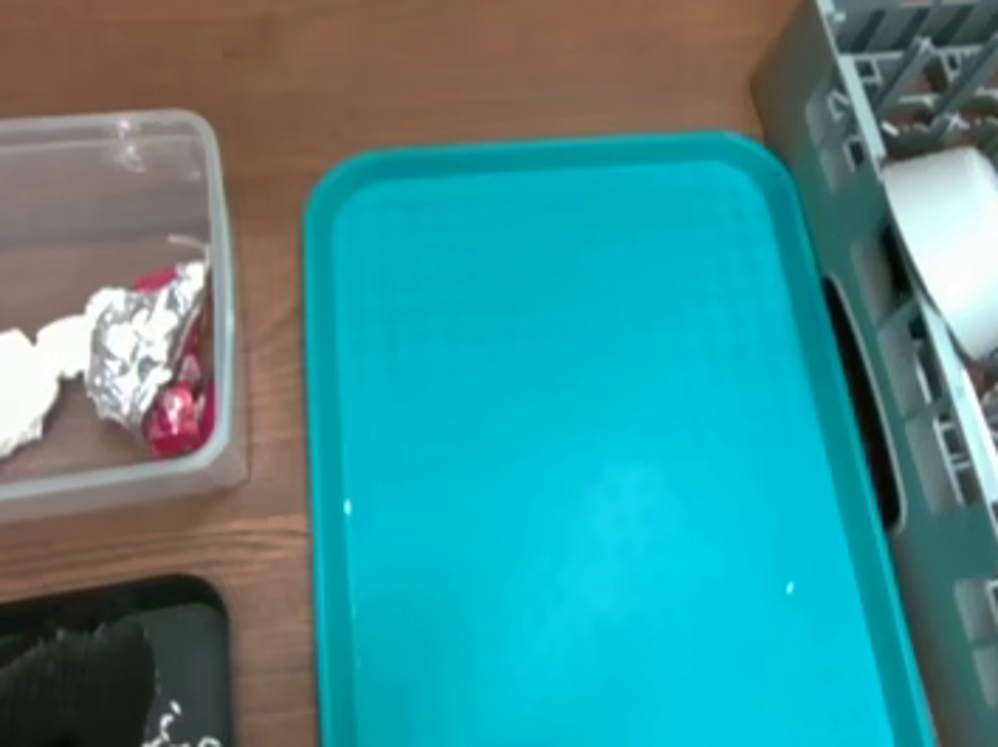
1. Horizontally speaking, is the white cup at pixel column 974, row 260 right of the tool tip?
yes
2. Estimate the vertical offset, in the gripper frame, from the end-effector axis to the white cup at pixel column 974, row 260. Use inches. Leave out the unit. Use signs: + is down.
3.9
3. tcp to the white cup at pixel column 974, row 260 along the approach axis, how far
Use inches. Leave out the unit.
13.7
